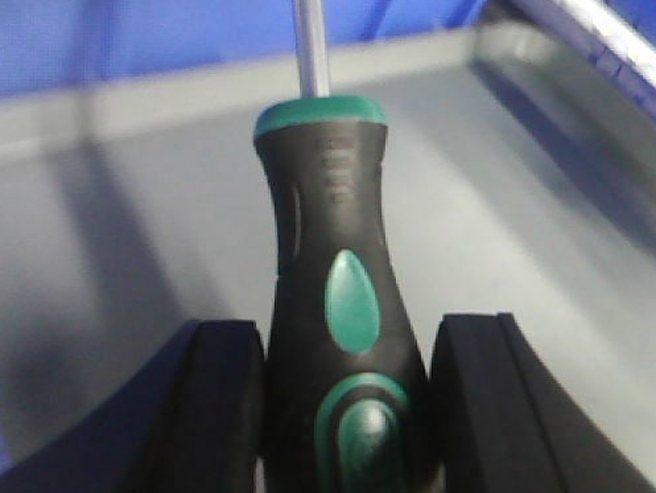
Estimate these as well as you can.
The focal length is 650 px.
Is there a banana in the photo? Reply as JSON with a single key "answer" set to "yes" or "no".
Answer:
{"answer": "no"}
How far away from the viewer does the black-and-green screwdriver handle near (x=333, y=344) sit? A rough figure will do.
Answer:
10 cm.
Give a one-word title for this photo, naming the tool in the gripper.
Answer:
Screwdriver
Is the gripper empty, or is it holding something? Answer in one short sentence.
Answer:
The gripper is holding something.
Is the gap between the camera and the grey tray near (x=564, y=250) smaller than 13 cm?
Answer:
No.
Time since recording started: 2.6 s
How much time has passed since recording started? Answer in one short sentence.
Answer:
2.6 seconds have passed since recording started.
